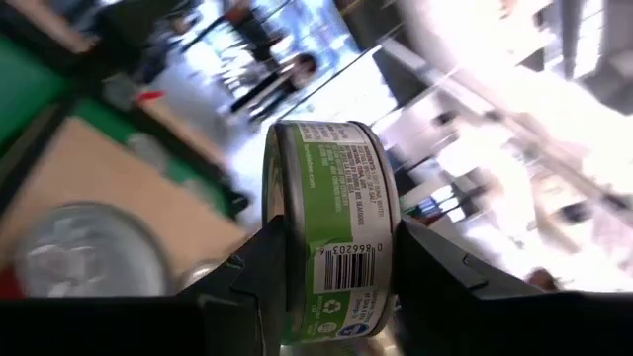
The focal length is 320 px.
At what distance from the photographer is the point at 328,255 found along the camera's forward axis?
0.087 m

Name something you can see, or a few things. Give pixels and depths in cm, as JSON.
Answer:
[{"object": "green label", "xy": [331, 232], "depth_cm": 8.7}]

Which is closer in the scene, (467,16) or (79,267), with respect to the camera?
(79,267)

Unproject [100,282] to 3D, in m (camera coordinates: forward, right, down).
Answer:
(0.165, -0.111, 0.055)

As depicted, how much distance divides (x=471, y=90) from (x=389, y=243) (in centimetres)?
401.1

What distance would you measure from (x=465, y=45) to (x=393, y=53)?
3.165ft

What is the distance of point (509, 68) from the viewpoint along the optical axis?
297.9 centimetres

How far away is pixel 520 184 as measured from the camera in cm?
369.4

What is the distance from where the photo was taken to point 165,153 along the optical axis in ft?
2.110

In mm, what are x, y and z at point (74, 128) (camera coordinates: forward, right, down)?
(267, -201, -41)

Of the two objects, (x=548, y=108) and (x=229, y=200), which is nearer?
(x=229, y=200)

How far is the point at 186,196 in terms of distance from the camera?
0.345 m

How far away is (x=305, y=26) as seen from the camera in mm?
3675

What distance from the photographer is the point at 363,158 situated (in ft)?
0.318

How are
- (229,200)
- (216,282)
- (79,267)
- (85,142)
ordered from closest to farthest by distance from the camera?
(216,282)
(79,267)
(85,142)
(229,200)

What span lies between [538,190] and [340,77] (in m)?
2.569

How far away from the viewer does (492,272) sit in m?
0.067

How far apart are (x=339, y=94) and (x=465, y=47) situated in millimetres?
1514
